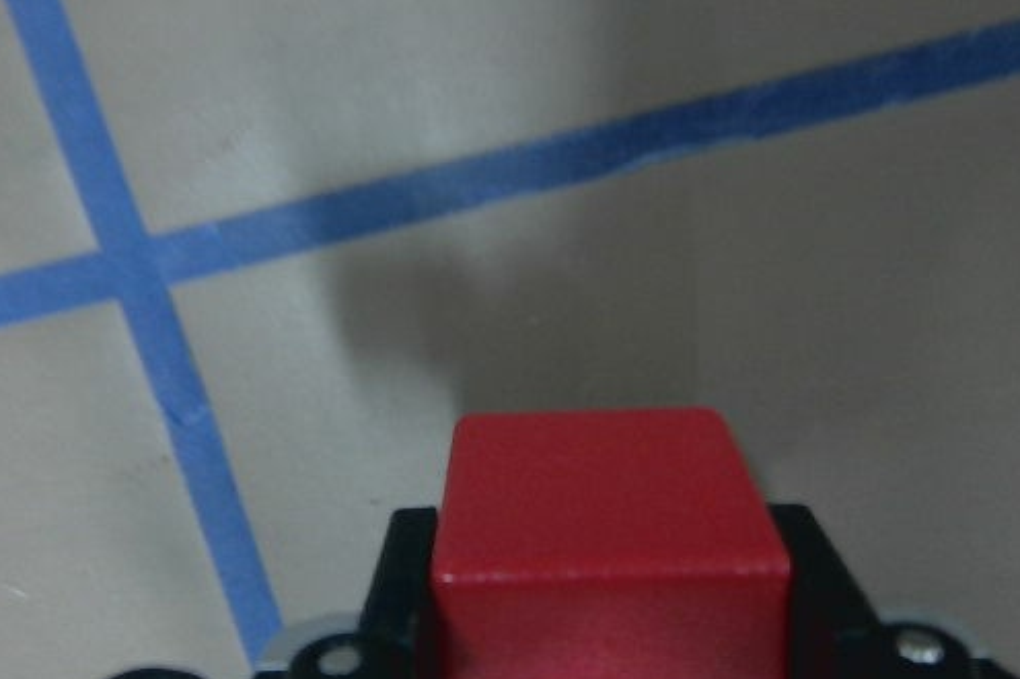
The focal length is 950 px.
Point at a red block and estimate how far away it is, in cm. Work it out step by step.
Location: (611, 560)
Endpoints: (434, 557), (788, 557)
Size in pixels = 788 - 434 = 354 px
Real size ≈ 4.7 cm
Distance = focal length × real size / size in pixels = 950 × 4.7 / 354 = 12.6 cm
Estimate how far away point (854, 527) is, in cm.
19.5
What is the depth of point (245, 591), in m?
0.199
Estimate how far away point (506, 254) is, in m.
0.182
